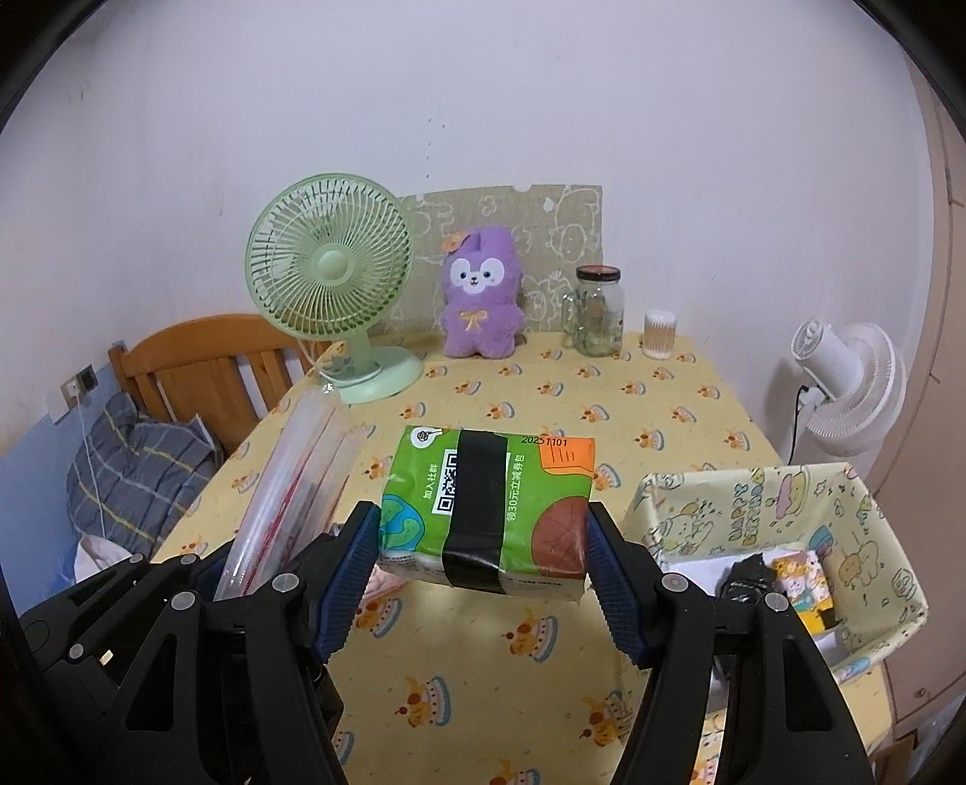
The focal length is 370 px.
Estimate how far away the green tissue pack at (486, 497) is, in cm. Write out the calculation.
True span ~ 5.2 cm
Edges: (479, 589), (492, 432)
Apparent span = sqrt((492 - 479)**2 + (589 - 432)**2) = 158 px
Depth = focal length * true span / apparent span = 370 * 5.2 / 158 = 12.2 cm
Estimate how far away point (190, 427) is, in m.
0.822
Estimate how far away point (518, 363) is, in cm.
57.9
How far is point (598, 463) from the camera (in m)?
0.366
